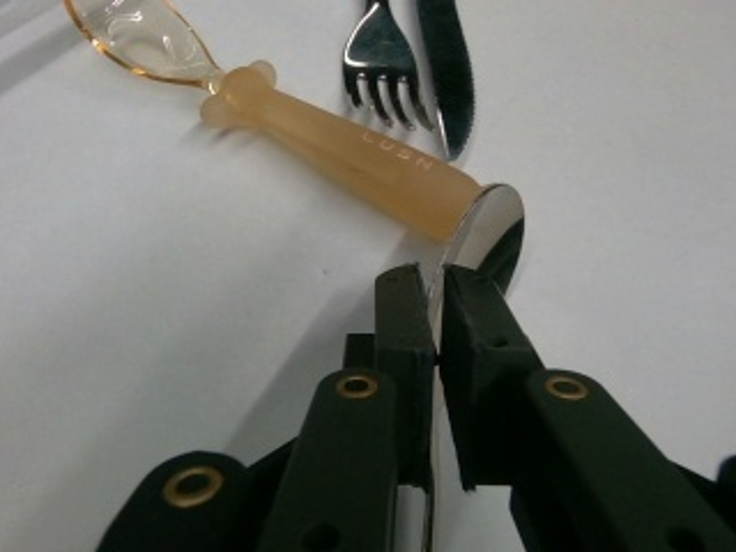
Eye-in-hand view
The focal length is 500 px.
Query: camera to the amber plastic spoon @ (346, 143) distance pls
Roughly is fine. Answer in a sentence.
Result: The z-distance from the camera to the amber plastic spoon @ (346, 143) is 13 centimeters.
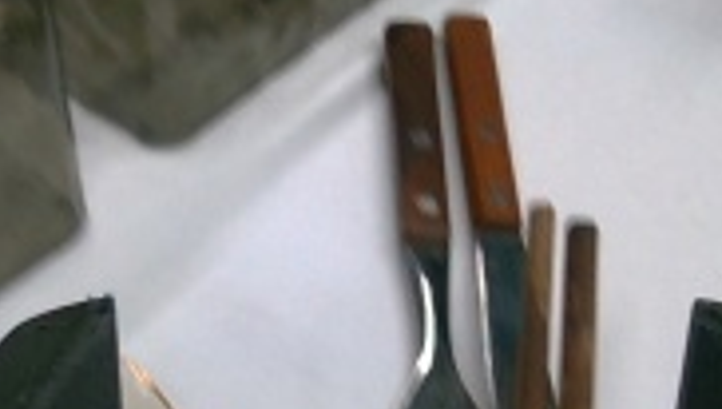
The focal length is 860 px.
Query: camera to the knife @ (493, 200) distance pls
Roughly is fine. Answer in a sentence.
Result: The z-distance from the camera to the knife @ (493, 200) is 24 centimeters.
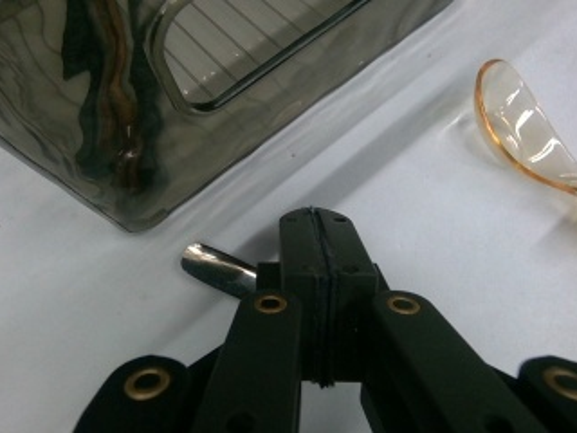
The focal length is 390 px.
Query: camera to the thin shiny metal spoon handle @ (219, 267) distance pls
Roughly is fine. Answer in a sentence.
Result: The z-distance from the camera to the thin shiny metal spoon handle @ (219, 267) is 12 centimeters.
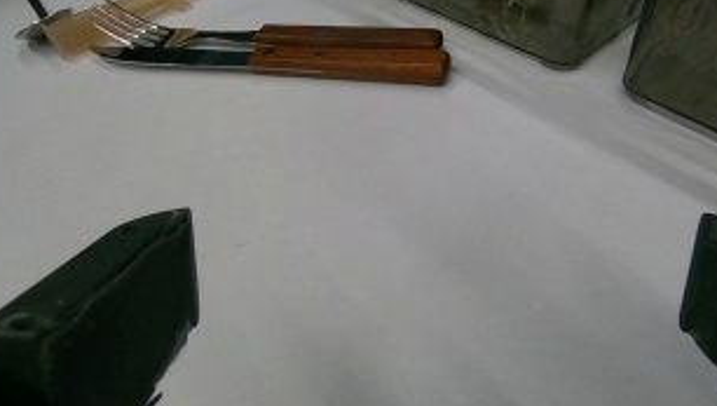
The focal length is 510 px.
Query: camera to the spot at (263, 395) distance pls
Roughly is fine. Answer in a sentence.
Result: The z-distance from the camera to the spot at (263, 395) is 15 centimeters.
